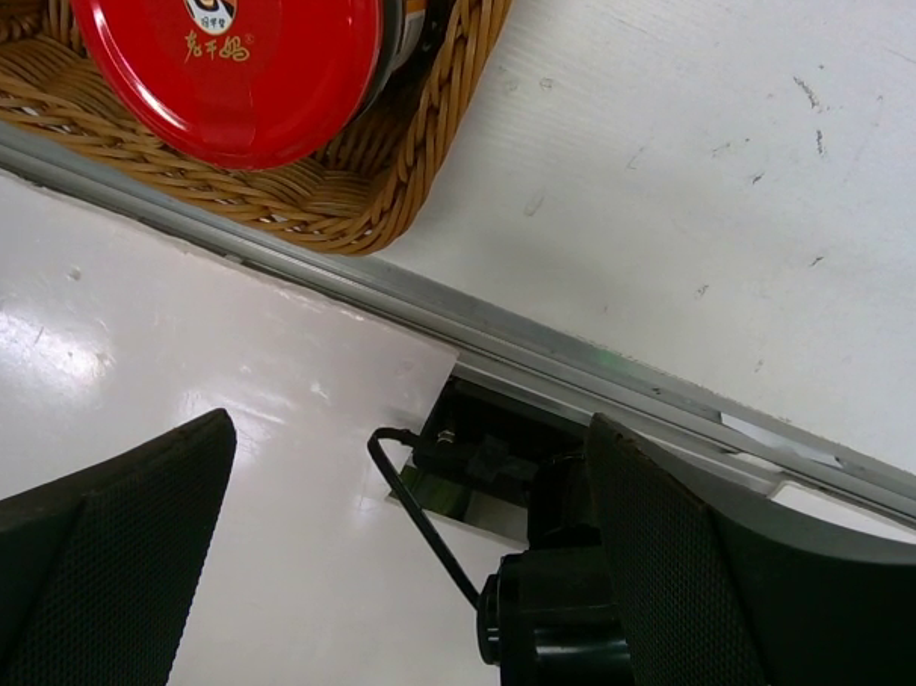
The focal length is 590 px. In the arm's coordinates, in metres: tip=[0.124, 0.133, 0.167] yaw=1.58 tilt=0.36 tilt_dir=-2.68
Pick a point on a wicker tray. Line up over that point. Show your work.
Wicker tray: at (20, 67)
Spot straight below the gripper: (475, 216)
Gap right in the image ~ -0.179 m
Gap up in the image ~ 0.067 m
Image right, in the arm's axes = (cos(yaw), sin(yaw)) = (cos(1.58), sin(1.58)) = (-0.009, 1.000)
Image up, in the arm's axes = (-sin(yaw), cos(yaw)) = (-1.000, -0.009)
Move = gap right * image right + gap up * image up = -0.179 * (-0.009, 1.000) + 0.067 * (-1.000, -0.009) = (-0.065, -0.180) m
Target = tip + move = (0.124, 0.133) + (-0.065, -0.180) = (0.059, -0.047) m
Distance to move = sqrt((-0.065)**2 + (-0.180)**2) = 0.191 m
Lined up before moving (within 0.02 m)? 0.191 >= 0.02, so no
